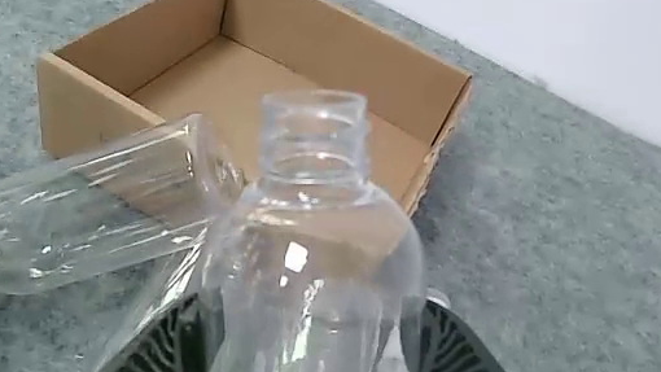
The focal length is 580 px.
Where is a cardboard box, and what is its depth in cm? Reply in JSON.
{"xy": [236, 34], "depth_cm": 40.4}
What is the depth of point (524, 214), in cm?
35.1
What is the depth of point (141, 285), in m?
0.264
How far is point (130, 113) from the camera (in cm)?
25.0
